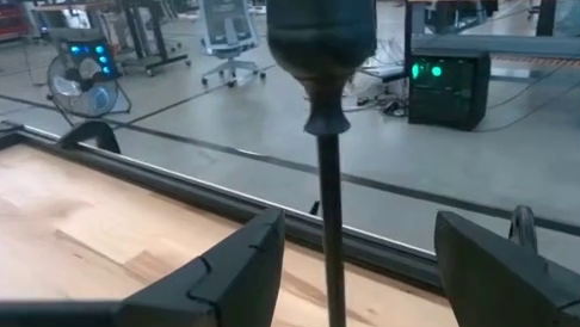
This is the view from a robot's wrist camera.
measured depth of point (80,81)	3.455m
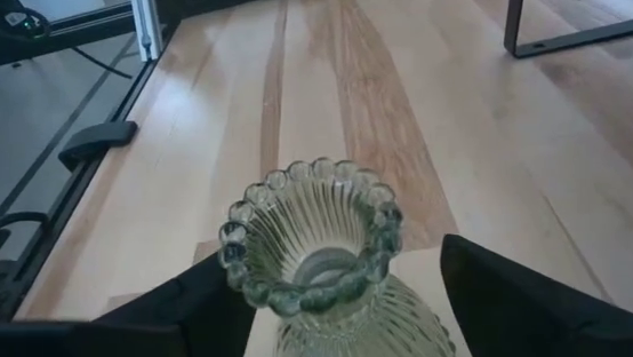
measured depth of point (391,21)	0.344m
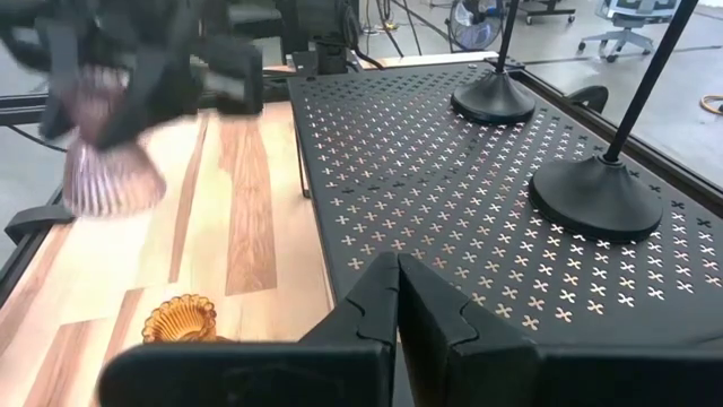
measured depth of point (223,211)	0.415m
